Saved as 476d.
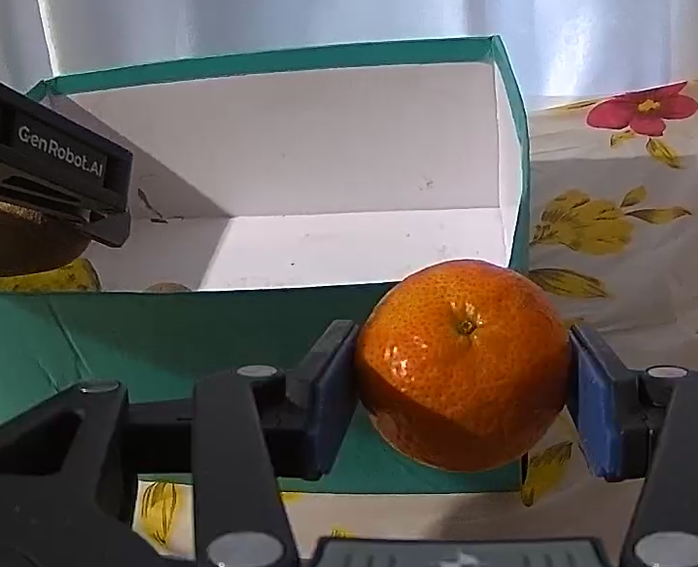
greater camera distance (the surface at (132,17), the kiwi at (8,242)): the surface at (132,17)
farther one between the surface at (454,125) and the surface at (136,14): the surface at (136,14)
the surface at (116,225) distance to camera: 23.5 cm
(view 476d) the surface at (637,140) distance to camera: 46.9 cm
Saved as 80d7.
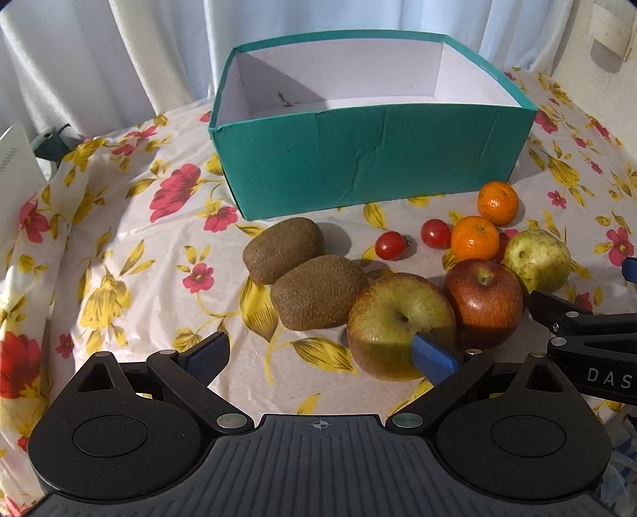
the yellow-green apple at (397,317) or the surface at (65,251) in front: the yellow-green apple at (397,317)
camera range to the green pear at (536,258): 18.4 cm
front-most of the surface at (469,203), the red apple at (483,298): the red apple at (483,298)
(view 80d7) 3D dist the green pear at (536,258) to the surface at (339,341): 16.8 cm
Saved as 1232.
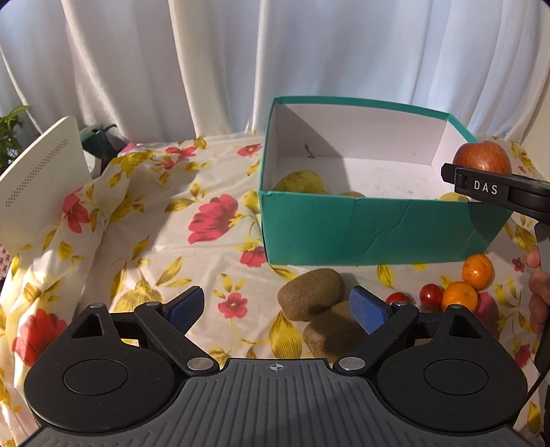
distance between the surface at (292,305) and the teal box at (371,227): 10.2 cm
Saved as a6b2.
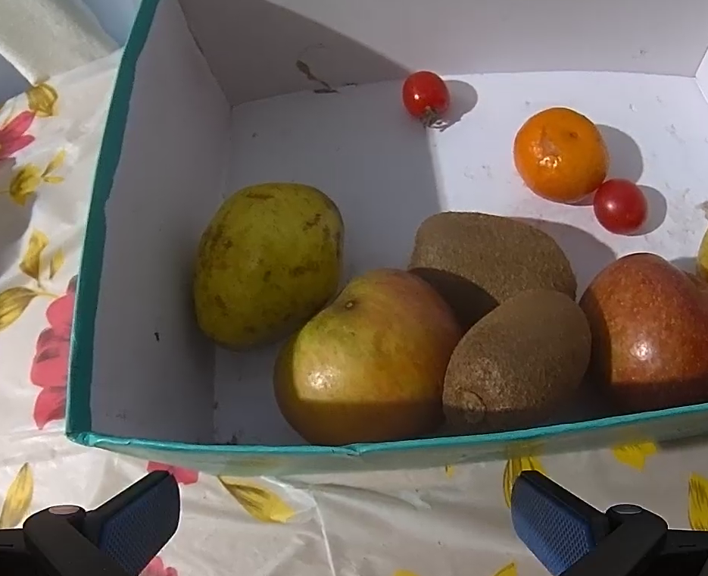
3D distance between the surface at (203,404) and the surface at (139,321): 6.2 cm
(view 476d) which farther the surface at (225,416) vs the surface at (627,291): the surface at (627,291)
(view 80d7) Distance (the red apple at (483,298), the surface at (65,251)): 45.6 cm
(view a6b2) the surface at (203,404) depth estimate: 23.3 cm
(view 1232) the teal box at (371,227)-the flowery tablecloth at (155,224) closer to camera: the teal box
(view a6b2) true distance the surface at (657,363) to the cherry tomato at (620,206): 9.3 cm
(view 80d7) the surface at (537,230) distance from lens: 19.7 cm
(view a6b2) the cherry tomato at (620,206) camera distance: 23.6 cm
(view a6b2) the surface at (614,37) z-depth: 26.4 cm
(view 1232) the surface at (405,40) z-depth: 32.3 cm
